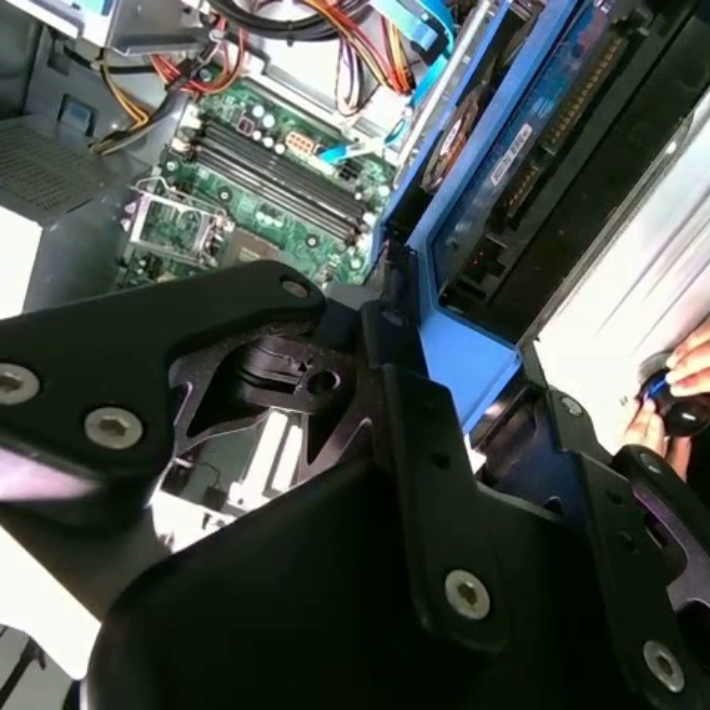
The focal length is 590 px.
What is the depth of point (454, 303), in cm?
13.9
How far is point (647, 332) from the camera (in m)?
0.526
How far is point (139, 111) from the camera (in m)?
0.391
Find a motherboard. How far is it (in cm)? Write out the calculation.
Position in the image: (240, 191)
Edges: (138, 183), (391, 181)
Apparent size = sqrt((391 - 138)^2 + (183 - 181)^2) = 253 px
Physical size ≈ 19.2 cm
Depth = focal length * physical size / apparent size = 590 * 19.2 / 253 = 44.8 cm
